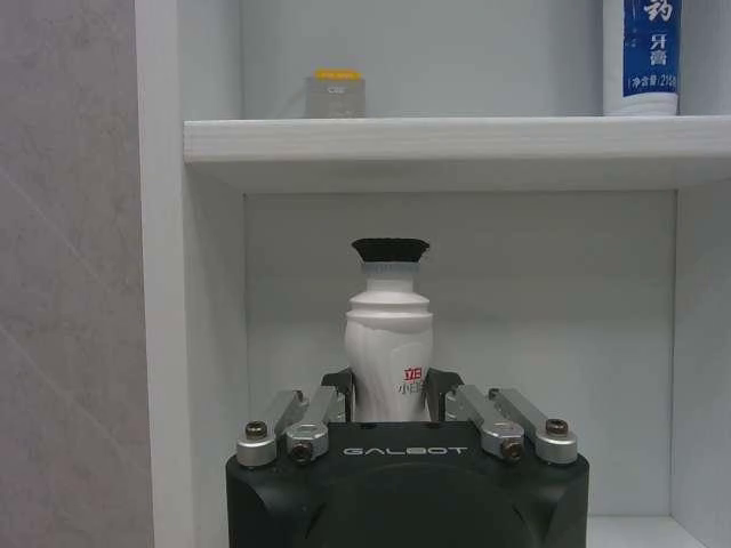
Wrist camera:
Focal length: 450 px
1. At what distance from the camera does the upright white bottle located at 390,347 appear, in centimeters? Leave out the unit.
19.0
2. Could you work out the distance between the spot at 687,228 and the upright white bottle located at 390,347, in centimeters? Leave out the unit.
20.4
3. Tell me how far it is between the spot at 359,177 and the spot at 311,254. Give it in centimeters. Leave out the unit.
7.2
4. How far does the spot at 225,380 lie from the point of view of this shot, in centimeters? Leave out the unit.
23.2
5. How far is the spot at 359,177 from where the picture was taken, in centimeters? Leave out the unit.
22.2
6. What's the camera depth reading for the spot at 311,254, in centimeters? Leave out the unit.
27.7
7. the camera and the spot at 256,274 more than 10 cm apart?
Yes
